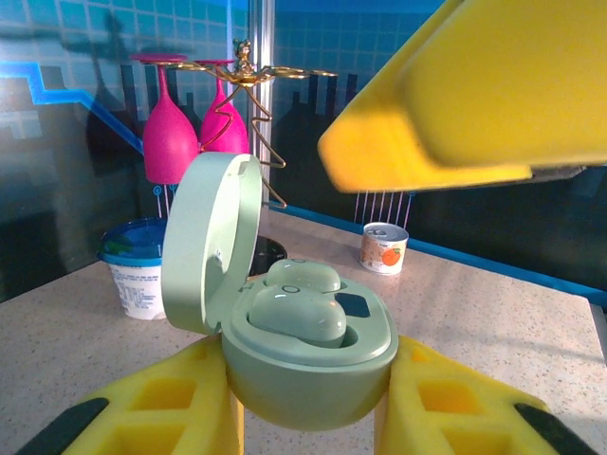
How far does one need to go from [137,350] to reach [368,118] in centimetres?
42.4

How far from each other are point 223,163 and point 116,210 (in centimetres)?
60.9

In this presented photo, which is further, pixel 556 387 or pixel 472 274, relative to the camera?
pixel 472 274

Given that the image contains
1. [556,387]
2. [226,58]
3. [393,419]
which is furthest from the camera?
[226,58]

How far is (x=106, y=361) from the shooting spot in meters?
0.40

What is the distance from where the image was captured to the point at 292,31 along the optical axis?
750 millimetres

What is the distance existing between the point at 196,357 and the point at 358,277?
1.778ft

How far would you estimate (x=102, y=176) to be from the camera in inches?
22.50

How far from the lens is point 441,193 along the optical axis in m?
0.71

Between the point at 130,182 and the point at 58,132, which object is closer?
the point at 58,132

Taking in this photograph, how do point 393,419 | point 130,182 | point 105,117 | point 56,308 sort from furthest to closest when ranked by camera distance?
point 130,182, point 105,117, point 56,308, point 393,419

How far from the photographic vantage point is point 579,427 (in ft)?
1.19

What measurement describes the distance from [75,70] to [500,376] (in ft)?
2.18

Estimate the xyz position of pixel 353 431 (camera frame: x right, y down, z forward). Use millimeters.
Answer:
(47, 193, 346)

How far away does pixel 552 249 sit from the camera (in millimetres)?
642

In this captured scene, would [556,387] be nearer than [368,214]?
Yes

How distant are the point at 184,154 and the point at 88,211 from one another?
0.18 m

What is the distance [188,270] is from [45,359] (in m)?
0.45

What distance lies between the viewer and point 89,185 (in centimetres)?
55.7

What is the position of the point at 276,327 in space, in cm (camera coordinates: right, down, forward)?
(-0.5, 2.0, 7.5)

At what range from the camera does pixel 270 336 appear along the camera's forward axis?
7.1cm

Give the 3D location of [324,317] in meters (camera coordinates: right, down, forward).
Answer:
(0.004, 0.018, 0.074)

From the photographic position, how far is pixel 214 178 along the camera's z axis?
0.234 feet
